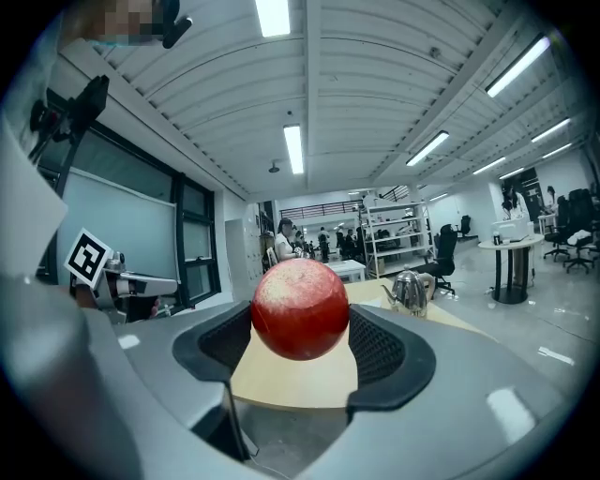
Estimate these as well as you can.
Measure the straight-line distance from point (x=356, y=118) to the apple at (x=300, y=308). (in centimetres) I get 250.0 centimetres.
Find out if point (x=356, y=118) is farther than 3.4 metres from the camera nope
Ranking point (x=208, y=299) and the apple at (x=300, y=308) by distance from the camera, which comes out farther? The farther one is point (x=208, y=299).
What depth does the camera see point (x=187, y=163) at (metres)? Maybe 1.678 metres.
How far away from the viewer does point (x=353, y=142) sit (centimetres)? It's roughly 222.3 centimetres from the lens.
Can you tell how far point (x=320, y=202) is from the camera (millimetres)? About 5377 millimetres.
